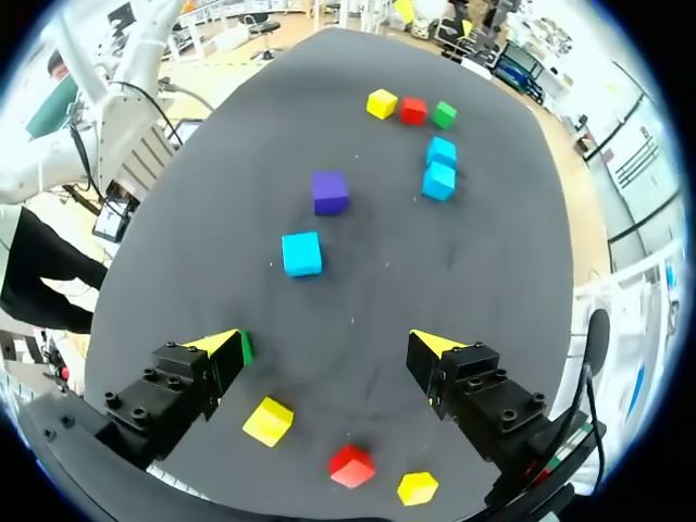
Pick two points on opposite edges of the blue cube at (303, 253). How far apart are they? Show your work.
Physical span ≈ 3.1 cm
Edge pixels: (283, 256), (321, 252)
Apparent span = √((321 - 283)² + (256 - 252)²) = 38 px
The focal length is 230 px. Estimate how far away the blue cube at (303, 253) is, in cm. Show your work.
Depth = focal length · physical span / apparent span = 230 · 3.1 / 38 = 18.8 cm
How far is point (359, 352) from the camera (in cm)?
19.4
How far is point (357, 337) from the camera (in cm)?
19.8
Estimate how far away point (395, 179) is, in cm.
25.1
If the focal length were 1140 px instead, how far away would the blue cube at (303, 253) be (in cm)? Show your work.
Depth = focal length · physical span / apparent span = 1140 · 3.1 / 38 = 93.0 cm
